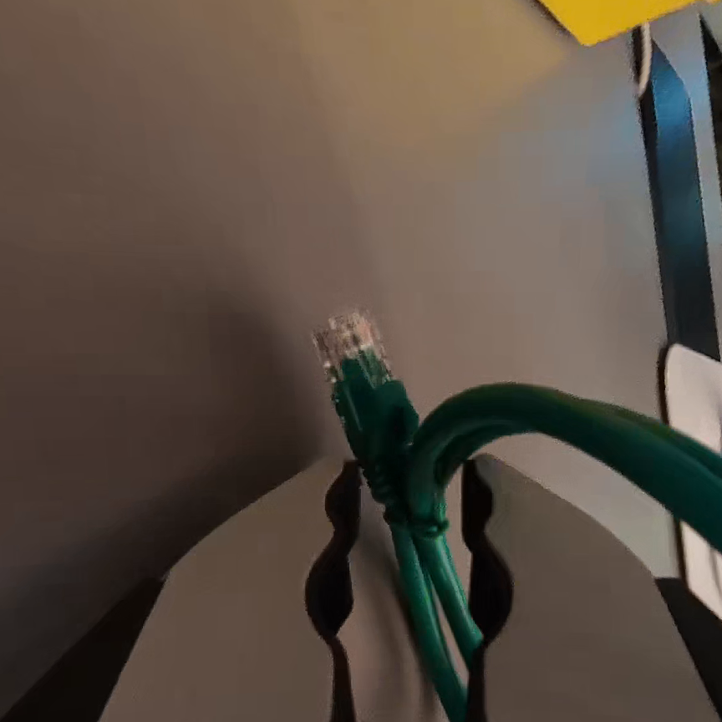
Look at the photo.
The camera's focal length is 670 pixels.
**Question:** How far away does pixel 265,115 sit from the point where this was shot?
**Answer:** approx. 164 mm

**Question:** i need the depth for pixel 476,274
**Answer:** approx. 220 mm

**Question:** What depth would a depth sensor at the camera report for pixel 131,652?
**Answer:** approx. 81 mm

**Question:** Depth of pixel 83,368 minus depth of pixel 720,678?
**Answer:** approx. 46 mm

